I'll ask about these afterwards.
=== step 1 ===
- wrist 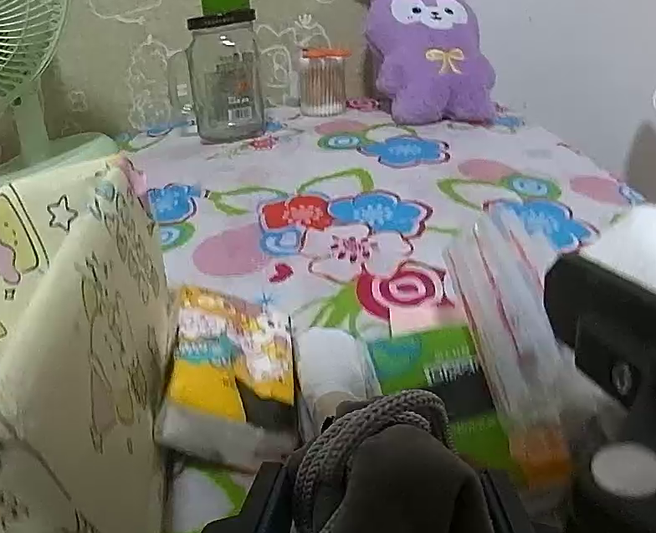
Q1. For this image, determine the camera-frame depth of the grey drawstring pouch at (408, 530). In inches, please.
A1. Approximately 3.0 inches

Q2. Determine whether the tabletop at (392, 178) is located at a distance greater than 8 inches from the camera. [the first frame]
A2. Yes

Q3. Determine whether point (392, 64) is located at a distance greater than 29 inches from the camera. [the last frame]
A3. No

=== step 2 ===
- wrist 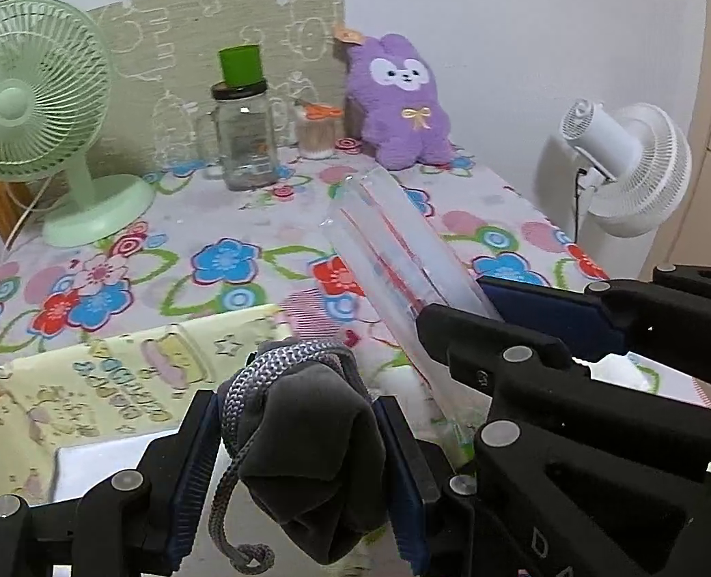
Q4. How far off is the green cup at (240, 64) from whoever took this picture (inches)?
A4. Approximately 17.2 inches

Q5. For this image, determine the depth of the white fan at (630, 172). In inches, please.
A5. Approximately 26.2 inches

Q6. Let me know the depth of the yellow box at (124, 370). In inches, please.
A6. Approximately 8.2 inches

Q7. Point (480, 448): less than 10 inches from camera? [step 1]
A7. Yes

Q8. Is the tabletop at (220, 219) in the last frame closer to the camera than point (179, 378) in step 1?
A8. No

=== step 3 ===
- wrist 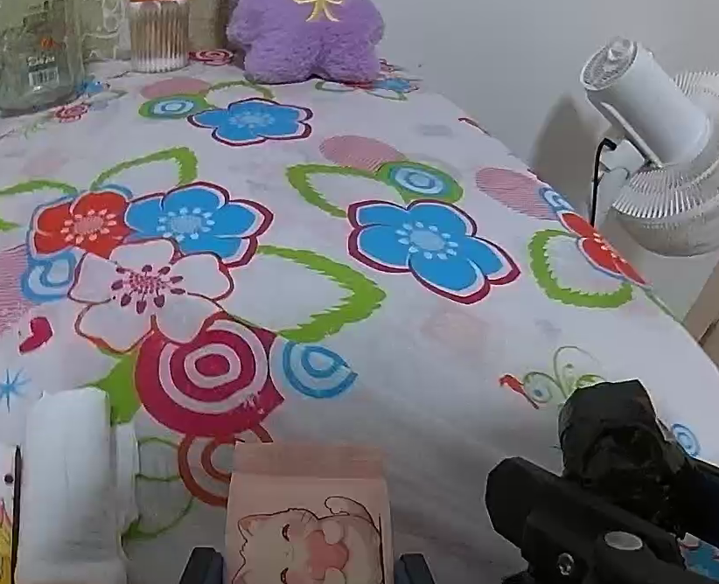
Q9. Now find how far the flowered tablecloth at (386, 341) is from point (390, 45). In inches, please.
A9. Approximately 20.1 inches

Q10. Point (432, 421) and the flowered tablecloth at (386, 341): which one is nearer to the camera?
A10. Point (432, 421)

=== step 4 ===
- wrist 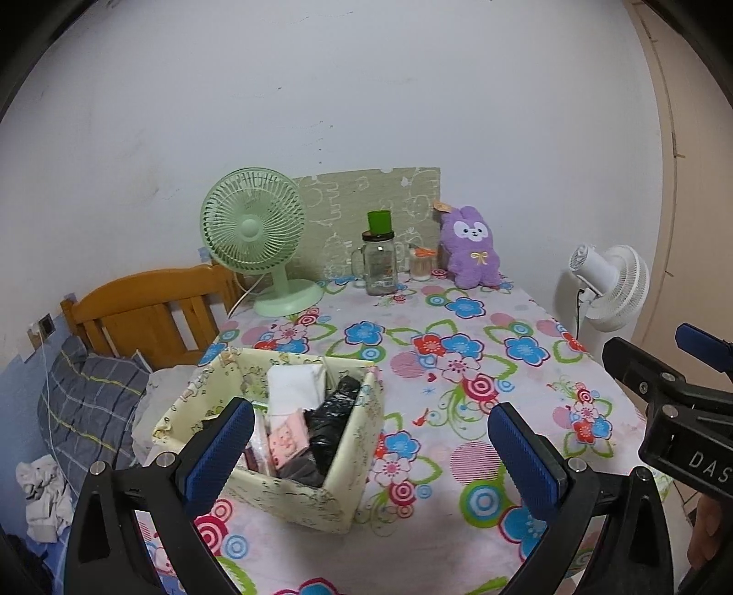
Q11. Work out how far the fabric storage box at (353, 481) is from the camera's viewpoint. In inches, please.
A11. Approximately 8.0 inches

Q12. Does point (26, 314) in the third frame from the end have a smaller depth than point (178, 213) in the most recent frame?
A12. Yes

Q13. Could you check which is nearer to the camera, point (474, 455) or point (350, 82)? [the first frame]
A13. Point (474, 455)

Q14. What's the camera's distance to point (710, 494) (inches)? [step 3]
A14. Approximately 4.2 inches

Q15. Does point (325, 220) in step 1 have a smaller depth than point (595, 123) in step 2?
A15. Yes

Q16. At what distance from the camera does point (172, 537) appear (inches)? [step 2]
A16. Approximately 2.4 inches

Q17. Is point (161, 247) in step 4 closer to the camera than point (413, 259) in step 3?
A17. No

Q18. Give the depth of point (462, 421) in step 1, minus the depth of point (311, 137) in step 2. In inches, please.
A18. -17.0 inches

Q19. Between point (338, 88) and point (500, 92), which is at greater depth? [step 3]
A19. Point (500, 92)

